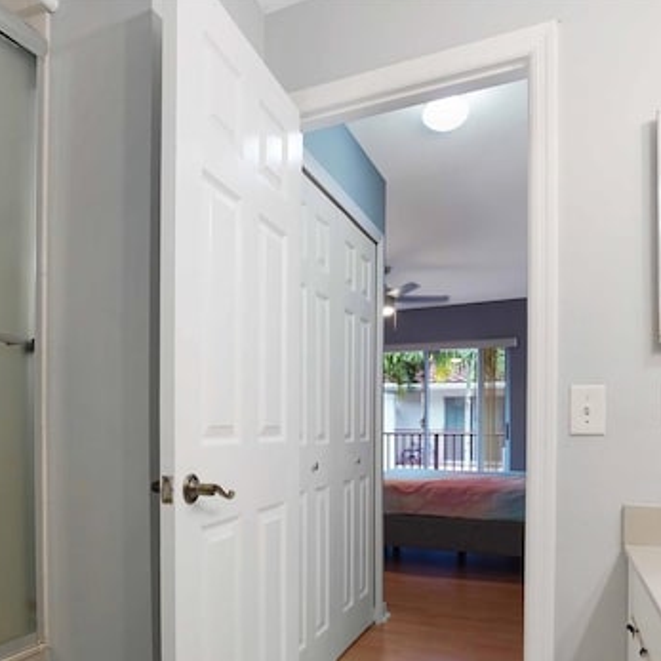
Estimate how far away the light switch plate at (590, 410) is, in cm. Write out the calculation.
Opposite edges: (587, 384), (587, 436)
Actual size ≈ 13.6 cm
Size in the image = 436 - 384 = 52 px
Focal length ≈ 560 px
Depth = focal length × actual size / size in the image = 560 × 13.6 / 52 = 146.5 cm
